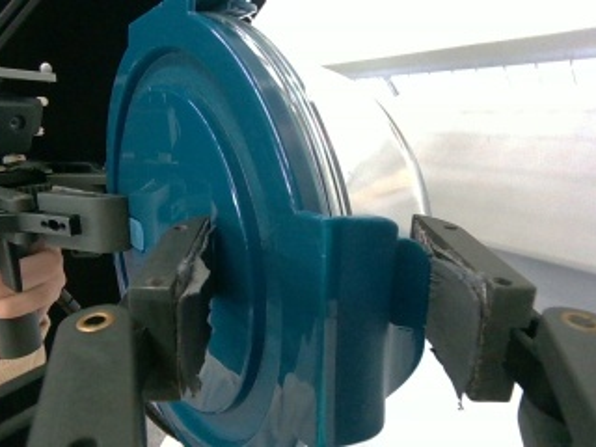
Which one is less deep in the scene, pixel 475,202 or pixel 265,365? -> Pixel 265,365.
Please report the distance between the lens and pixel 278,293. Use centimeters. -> 8.3 centimeters.
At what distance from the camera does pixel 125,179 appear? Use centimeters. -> 17.3 centimeters.
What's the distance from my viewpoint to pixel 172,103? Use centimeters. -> 11.5 centimeters.
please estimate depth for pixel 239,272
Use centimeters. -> 9.0 centimeters.
